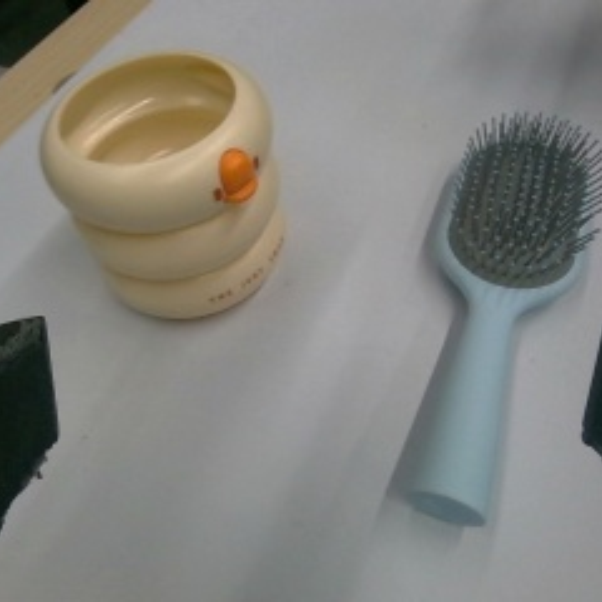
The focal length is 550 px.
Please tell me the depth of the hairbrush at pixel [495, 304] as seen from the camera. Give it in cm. 24.9 centimetres
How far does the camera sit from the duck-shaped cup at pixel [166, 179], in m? 0.209 metres
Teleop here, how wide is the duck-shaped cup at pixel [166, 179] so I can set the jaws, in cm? 9.6 centimetres
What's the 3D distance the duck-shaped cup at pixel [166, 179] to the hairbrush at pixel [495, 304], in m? 0.156 metres
